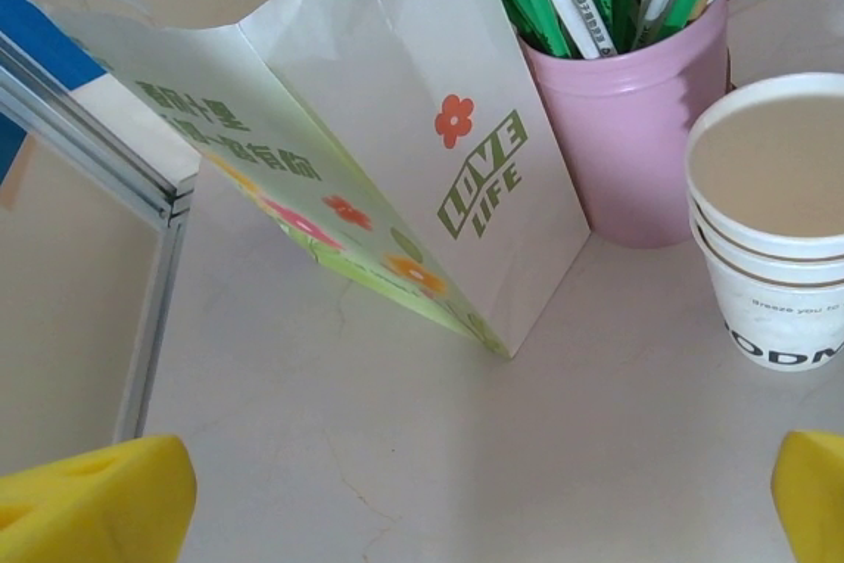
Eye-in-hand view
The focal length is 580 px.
Estimate the distance from the camera to the paper bag seen at (321,39). Answer: 7.9 inches
Which horizontal and vertical shift centers the end effector on the top cup? Answer: right 5.2 inches and up 0.2 inches
Camera frame question: should the TCP go up or down to point at the paper bag seen at (321,39)? Answer: up
